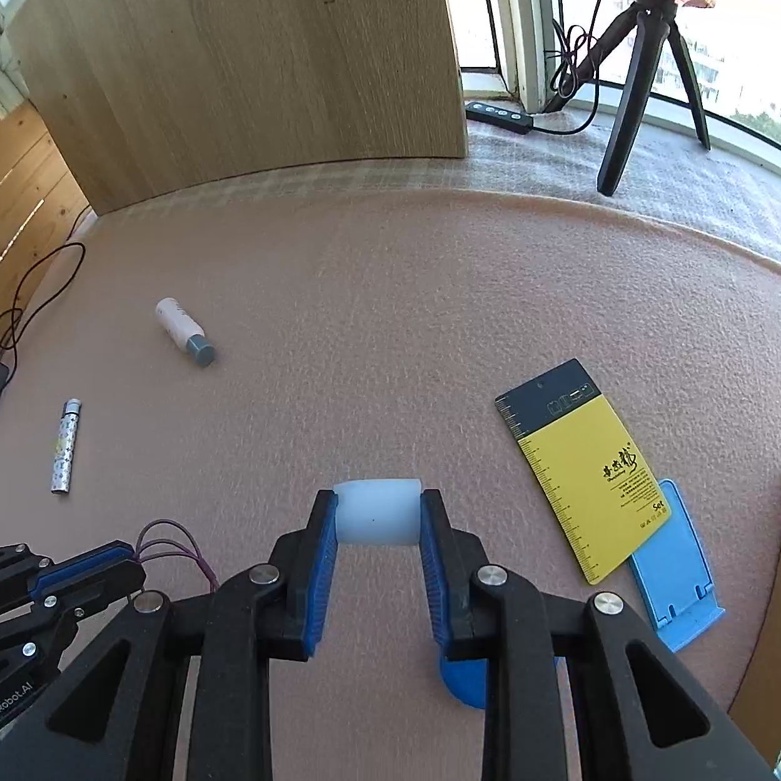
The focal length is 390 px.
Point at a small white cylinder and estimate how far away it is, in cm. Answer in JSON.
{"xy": [377, 511], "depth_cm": 11.9}
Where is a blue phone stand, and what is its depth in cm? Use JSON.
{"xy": [673, 563], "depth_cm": 12.4}
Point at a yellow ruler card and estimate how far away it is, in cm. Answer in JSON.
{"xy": [585, 466], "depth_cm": 15.4}
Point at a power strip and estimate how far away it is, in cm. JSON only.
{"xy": [499, 117], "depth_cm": 26.4}
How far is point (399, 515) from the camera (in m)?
0.12
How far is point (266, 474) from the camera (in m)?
0.20
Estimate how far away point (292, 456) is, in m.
0.20
